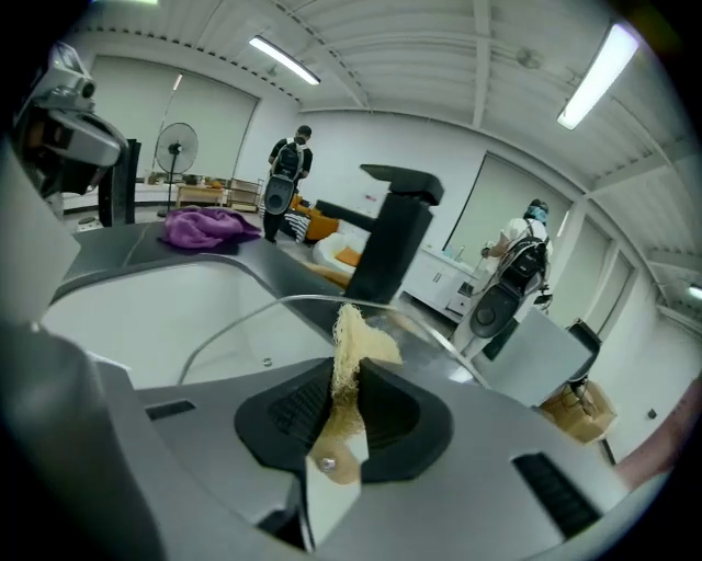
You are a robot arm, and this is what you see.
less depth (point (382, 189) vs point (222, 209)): point (222, 209)
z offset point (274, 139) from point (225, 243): 2.64 m
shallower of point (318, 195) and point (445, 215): point (445, 215)
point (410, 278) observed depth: 2.08 m
